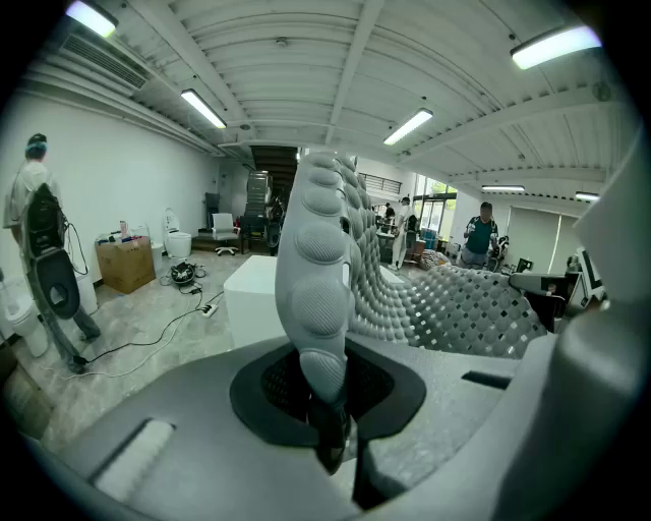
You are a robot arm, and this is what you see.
<question>Distance from camera: which is greater, point [382, 122] or point [278, 143]?</question>
<answer>point [278, 143]</answer>
<question>Depth reading at point [265, 138]? (in m)</question>
<answer>2.90 meters</answer>
<question>point [408, 166] further from lens than point [229, 304]</question>
<answer>yes</answer>
<question>Determine the distance from point [278, 143] to point [265, 138]. (in m)</question>
<answer>0.32 meters</answer>
<question>Let me know the depth of point [256, 160]. (in m)</question>
<answer>3.75 meters</answer>
<question>Find the distance between point [247, 147] and the camera. (in m)</question>
<answer>3.34 meters</answer>
